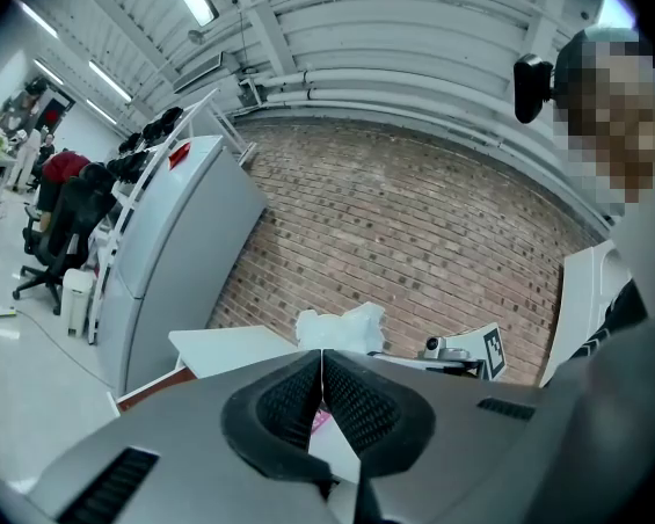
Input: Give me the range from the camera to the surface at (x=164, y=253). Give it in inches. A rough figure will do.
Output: 25
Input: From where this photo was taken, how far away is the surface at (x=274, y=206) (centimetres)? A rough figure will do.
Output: 126
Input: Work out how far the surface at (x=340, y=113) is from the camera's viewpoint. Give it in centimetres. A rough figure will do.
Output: 146
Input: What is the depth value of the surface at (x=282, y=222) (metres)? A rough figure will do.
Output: 1.21
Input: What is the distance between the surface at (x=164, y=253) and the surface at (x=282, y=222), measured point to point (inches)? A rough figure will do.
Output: 30
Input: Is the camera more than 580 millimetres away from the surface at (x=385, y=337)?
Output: Yes
